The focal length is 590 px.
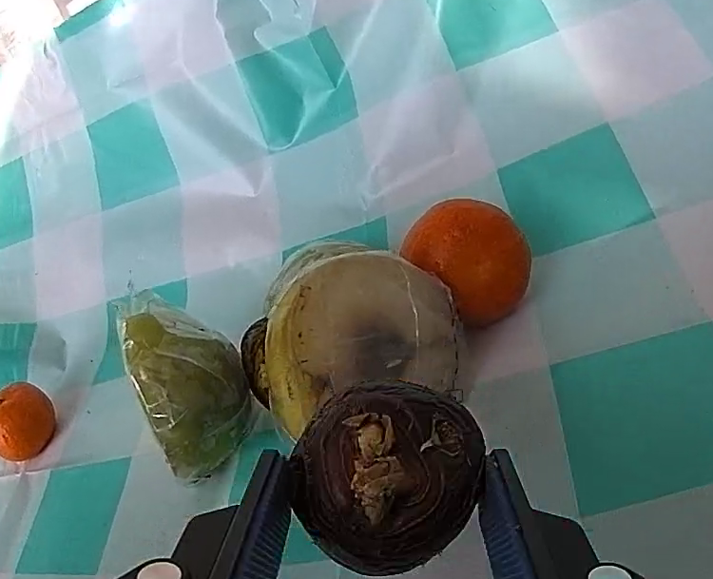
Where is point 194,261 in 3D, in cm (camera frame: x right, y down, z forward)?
(-8.8, -1.6, 31.1)

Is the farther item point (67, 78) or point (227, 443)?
point (67, 78)

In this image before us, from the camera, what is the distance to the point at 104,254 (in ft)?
1.07

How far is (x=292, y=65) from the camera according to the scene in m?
0.29

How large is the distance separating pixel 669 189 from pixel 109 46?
301 mm

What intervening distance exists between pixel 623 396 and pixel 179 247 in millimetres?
244

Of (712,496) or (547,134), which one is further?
(547,134)

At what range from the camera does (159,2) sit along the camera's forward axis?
286 millimetres

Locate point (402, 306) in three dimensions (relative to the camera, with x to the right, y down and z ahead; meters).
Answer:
(0.013, 0.005, 0.166)

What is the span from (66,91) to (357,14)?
0.18m

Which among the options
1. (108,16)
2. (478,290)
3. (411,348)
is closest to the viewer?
(411,348)

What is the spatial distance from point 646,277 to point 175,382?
162 millimetres

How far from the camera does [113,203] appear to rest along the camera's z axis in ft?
1.08

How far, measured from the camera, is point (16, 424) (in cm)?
24.8

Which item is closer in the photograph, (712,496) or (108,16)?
(712,496)

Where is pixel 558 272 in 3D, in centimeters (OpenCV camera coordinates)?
(7.5, -0.7, 21.0)

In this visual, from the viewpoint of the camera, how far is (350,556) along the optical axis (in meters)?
0.11

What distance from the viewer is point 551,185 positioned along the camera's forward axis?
0.24m

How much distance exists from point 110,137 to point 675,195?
0.30 m

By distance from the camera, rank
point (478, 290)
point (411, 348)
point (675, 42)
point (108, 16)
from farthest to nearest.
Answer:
point (108, 16), point (675, 42), point (478, 290), point (411, 348)

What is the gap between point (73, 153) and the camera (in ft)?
1.08

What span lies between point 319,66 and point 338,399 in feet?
0.72

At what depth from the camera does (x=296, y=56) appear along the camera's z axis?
0.951ft
